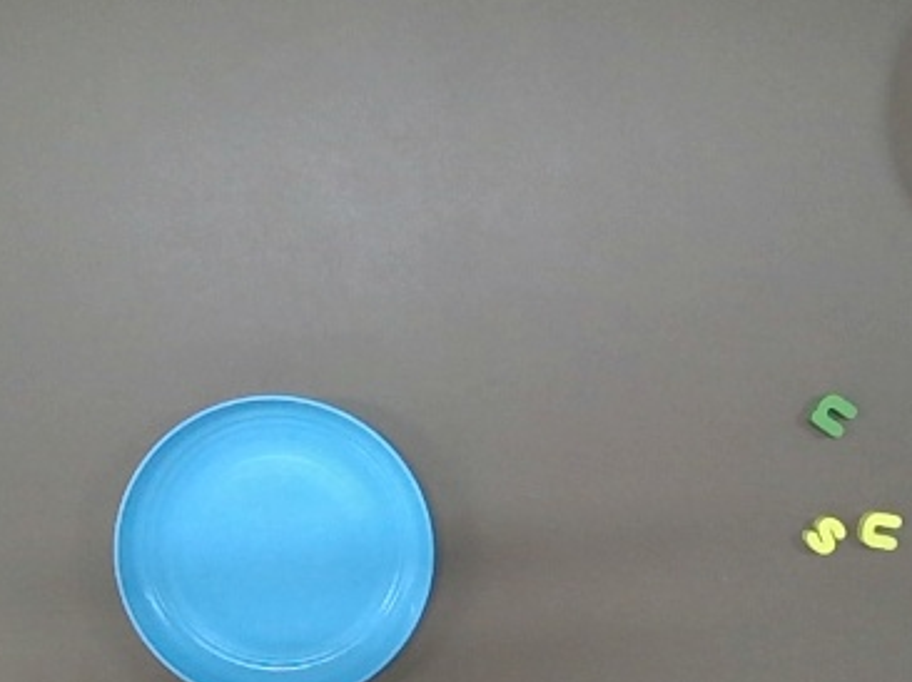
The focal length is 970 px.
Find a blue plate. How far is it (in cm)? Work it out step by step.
Position in the image: (272, 521)
Edges: (115, 551), (432, 551)
Span in pixels = 432 - 115 = 317 px
Physical span: about 19.7 cm
Depth = focal length * physical span / span in pixels = 970 * 19.7 / 317 = 60.3 cm
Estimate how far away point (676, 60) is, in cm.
59.7
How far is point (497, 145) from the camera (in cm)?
60.1
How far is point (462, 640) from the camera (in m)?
0.630
